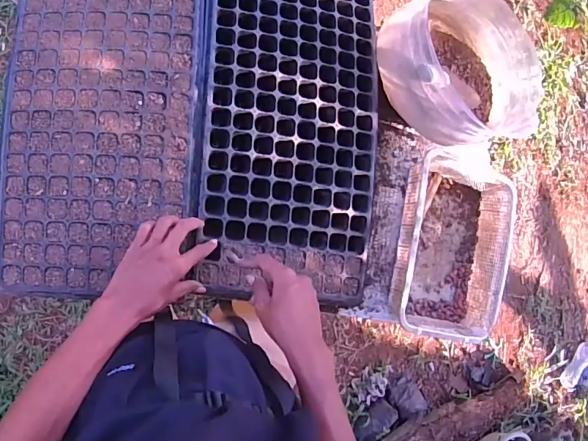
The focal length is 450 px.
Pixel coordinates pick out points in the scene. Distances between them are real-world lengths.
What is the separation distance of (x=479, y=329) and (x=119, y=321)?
62.5 centimetres

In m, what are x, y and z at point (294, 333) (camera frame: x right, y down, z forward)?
(0.002, 0.121, 0.478)

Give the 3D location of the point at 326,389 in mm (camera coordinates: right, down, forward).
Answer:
(40, 174, 454)

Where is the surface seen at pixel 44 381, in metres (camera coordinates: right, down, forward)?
(-0.239, 0.154, 0.366)

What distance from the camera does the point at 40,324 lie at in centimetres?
120.9

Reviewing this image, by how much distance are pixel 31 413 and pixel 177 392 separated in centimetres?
14.1

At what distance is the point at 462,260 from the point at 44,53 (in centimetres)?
76.7

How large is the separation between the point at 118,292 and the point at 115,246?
0.105m

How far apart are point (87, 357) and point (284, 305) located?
0.733 feet

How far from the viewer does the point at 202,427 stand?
31.3 cm

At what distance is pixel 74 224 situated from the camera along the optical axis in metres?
0.555

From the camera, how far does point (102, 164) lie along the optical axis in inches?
22.32

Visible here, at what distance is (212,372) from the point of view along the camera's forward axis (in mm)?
414

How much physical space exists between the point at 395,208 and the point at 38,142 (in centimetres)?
56.8

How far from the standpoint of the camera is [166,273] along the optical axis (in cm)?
51.4

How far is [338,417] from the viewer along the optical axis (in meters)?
0.441

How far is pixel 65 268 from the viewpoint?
0.550 metres

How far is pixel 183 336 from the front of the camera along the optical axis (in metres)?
0.482
